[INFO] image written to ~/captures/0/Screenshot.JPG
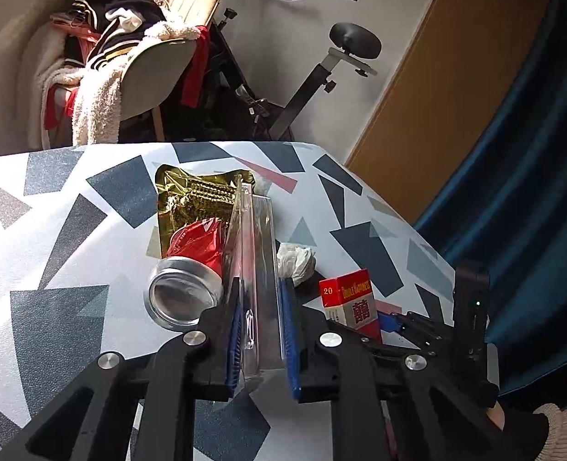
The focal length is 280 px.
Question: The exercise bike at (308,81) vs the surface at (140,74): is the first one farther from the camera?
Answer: Yes.

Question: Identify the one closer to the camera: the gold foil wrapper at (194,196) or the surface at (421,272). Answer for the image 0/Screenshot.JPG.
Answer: The gold foil wrapper at (194,196).

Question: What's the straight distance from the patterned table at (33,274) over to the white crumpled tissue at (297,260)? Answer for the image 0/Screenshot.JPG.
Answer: 30.6 centimetres.

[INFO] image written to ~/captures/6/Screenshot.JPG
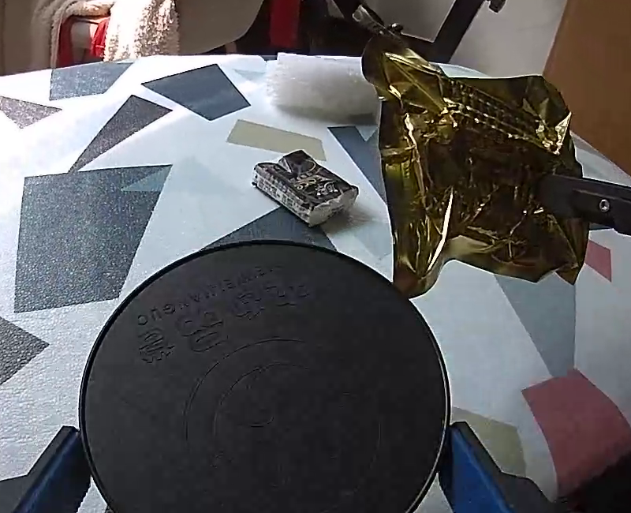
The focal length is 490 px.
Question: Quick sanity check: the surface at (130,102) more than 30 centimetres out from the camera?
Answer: Yes.

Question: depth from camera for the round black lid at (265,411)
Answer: 10.7 centimetres.

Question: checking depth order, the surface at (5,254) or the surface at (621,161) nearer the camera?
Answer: The surface at (5,254).

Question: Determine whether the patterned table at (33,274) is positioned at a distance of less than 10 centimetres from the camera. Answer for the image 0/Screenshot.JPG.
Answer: No.

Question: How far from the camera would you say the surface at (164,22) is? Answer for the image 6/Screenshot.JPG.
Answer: 76.0 centimetres.

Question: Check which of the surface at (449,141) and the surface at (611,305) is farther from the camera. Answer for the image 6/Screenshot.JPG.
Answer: The surface at (611,305).

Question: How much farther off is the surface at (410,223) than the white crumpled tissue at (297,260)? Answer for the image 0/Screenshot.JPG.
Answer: 48.4 centimetres.

